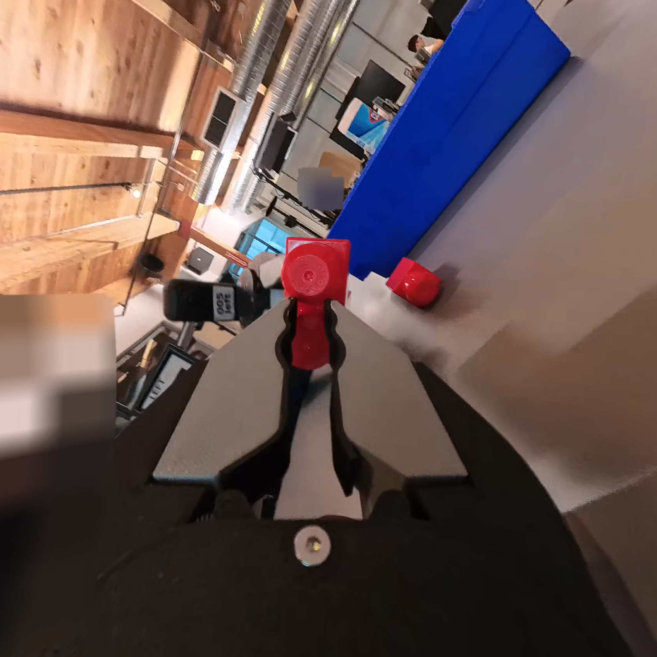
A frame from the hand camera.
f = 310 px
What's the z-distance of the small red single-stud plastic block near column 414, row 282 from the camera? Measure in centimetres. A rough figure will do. 26
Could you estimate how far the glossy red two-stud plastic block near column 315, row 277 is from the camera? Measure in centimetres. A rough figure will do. 14
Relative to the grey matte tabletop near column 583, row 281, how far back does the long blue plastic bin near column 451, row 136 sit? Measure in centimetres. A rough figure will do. 19
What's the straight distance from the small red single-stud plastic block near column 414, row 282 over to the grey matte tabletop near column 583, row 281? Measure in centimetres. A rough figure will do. 12
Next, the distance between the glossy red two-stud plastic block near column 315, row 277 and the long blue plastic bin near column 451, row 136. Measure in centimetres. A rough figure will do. 29
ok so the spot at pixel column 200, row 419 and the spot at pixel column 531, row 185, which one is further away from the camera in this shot spot at pixel column 531, row 185
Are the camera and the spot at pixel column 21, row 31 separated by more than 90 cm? Yes.
